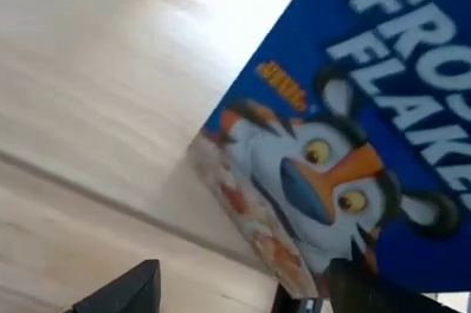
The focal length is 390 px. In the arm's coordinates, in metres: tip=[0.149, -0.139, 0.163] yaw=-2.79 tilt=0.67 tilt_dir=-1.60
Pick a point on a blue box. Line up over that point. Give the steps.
Blue box: at (395, 125)
Going straight down, the gripper lands at: (156, 295)
Gap right in the picture ≈ 0.010 m
Gap up in the picture ≈ 0.023 m
Picture right, in the arm's axes = (cos(yaw), sin(yaw)) = (cos(-2.79), sin(-2.79)) = (-0.939, -0.344)
Picture up, in the arm's axes = (-sin(yaw), cos(yaw)) = (0.344, -0.939)
Move = gap right * picture right + gap up * picture up = 0.010 * (-0.939, -0.344) + 0.023 * (0.344, -0.939) = (-0.001, -0.025) m
New position = tip + move = (0.149, -0.139) + (-0.001, -0.025) = (0.148, -0.164) m
Distance to move = sqrt((-0.001)^2 + (-0.025)^2) = 0.025 m
Lined up already (within 0.02 m)? 0.025 >= 0.02, so no
